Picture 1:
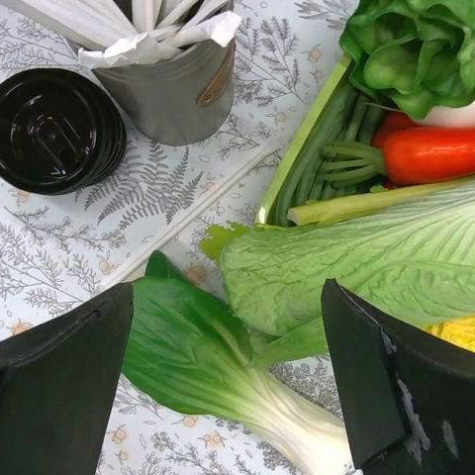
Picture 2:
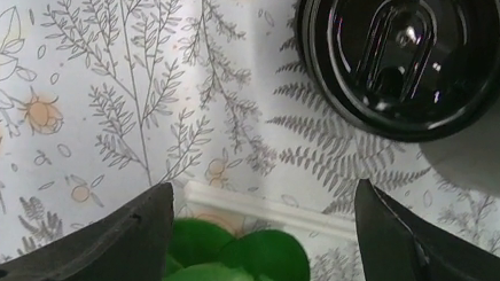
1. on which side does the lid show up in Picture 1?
Left
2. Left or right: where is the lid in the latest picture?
Right
